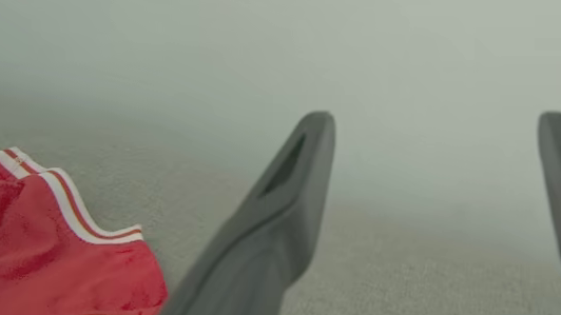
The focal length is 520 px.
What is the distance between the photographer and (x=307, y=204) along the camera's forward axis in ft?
0.300

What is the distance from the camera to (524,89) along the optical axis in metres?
0.488

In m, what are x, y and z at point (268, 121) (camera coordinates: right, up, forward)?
(-0.014, 0.044, 0.652)

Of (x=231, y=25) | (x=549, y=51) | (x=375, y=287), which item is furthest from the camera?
(x=231, y=25)

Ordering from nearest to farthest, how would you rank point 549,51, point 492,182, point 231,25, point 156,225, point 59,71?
point 156,225 < point 549,51 < point 492,182 < point 231,25 < point 59,71

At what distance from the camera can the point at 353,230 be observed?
0.404 m

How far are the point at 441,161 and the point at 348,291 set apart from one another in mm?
278

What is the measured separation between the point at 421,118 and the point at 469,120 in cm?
5.5

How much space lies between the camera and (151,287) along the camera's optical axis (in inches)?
12.85

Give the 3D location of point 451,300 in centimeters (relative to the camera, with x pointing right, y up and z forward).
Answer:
(11.1, -9.6, 33.6)

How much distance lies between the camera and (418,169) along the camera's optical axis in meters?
0.588

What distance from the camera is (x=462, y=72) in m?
0.512

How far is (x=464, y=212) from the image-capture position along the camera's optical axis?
58.5cm

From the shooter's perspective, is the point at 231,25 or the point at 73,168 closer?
the point at 73,168

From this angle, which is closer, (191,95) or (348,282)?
(348,282)

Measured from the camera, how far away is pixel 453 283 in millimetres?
351

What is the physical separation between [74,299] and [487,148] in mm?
403

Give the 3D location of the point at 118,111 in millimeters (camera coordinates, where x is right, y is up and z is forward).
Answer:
(-204, 64, 749)

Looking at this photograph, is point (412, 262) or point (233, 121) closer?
point (412, 262)

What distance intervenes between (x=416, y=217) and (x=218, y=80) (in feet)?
0.950

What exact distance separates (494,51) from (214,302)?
19.00 inches

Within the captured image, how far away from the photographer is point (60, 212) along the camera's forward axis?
381 mm

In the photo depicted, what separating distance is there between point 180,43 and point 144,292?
396mm
